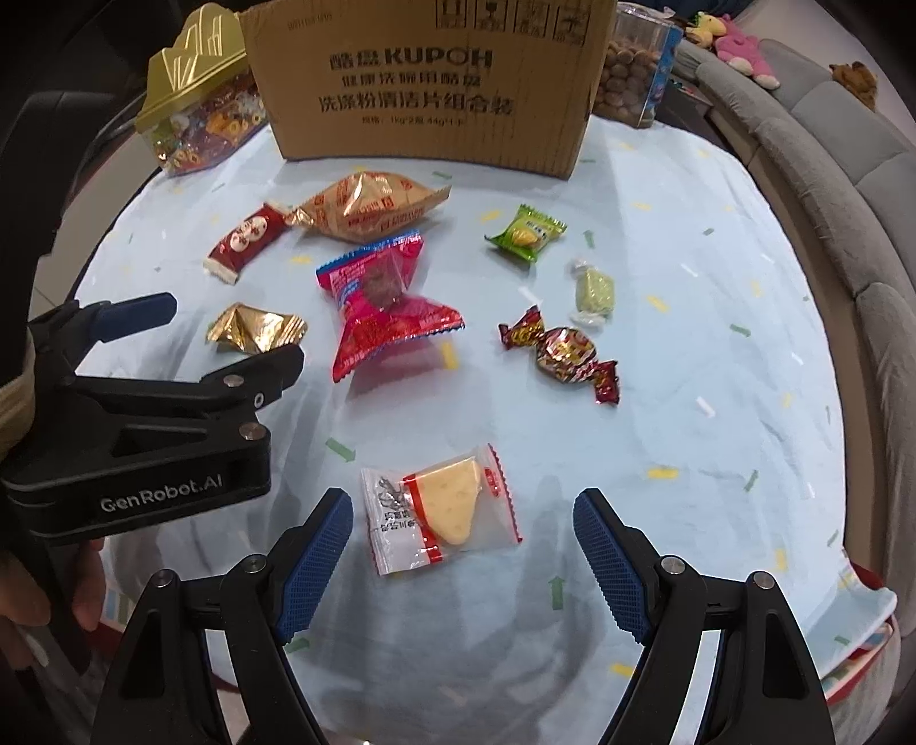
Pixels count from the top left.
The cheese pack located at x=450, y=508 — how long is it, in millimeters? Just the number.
57
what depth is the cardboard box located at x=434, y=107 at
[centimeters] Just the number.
17.0
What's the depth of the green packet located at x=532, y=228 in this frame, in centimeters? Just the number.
17.2
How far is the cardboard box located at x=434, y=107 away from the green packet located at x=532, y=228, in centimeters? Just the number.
11.0
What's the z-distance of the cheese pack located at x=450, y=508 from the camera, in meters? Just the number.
0.128
